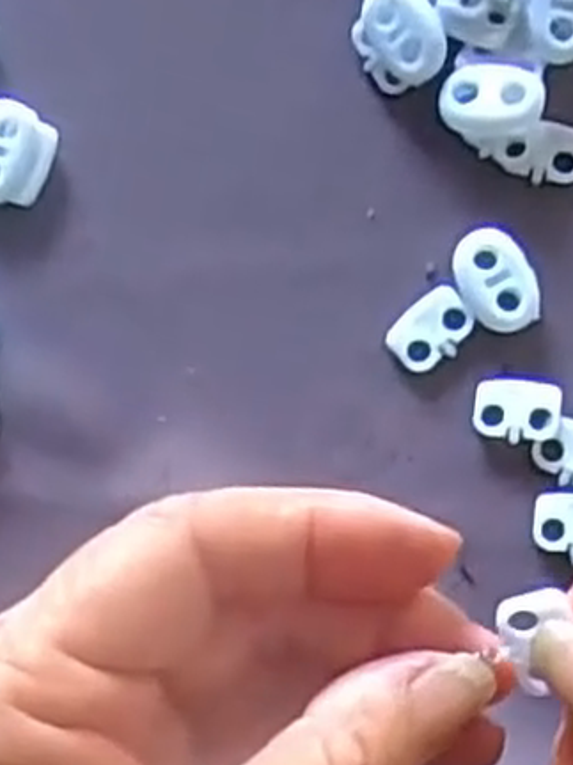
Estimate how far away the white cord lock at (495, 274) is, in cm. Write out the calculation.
Edges: (471, 231), (520, 330)
Physical span ≈ 2.4 cm
Span in pixels = sqrt((520 - 471)^2 + (330 - 231)^2) = 110 px
Focal length ≈ 1300 px
Distance = focal length * physical span / span in pixels = 1300 * 2.4 / 110 = 28.4 cm
